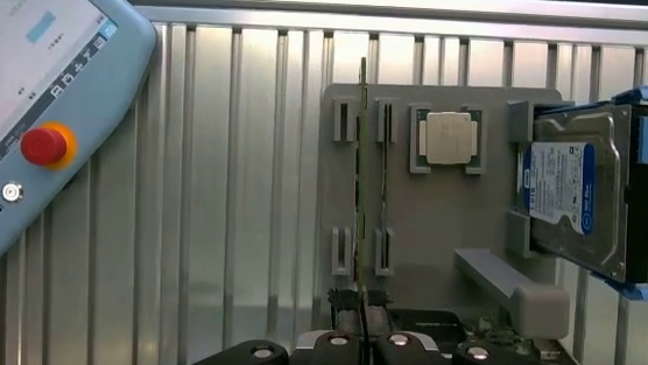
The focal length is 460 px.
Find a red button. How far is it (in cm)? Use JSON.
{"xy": [43, 144], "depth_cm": 34.3}
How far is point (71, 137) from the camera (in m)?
0.361
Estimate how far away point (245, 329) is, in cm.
40.7
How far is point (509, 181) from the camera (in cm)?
40.2
